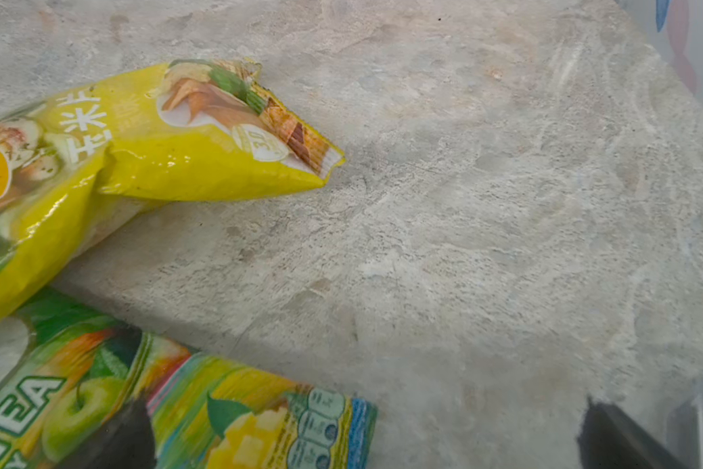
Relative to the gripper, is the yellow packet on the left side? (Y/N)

Y.

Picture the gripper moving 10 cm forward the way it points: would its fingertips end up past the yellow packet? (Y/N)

Y.

